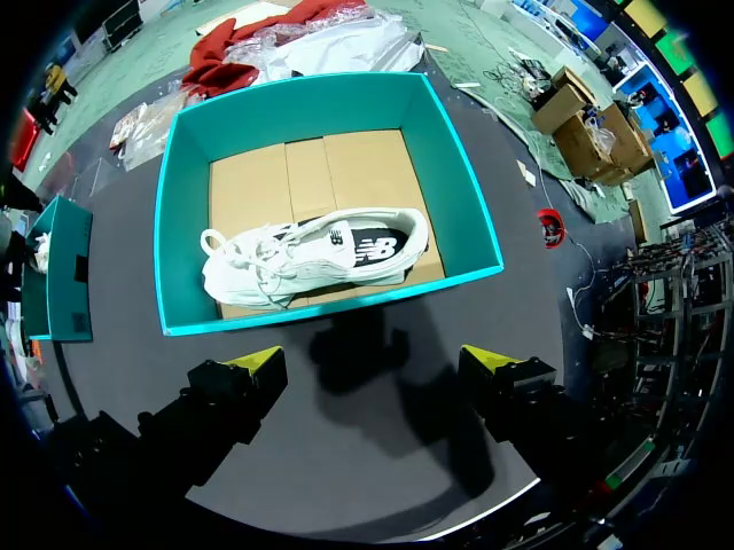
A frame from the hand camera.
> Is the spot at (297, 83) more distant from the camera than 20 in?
No
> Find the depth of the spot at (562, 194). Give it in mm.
That's 1484 mm.
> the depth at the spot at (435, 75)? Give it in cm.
Close to 147.7 cm.
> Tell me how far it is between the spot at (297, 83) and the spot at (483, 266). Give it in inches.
~13.2 in
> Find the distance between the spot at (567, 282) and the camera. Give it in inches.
Its depth is about 52.4 in.
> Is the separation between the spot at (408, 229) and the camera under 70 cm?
Yes
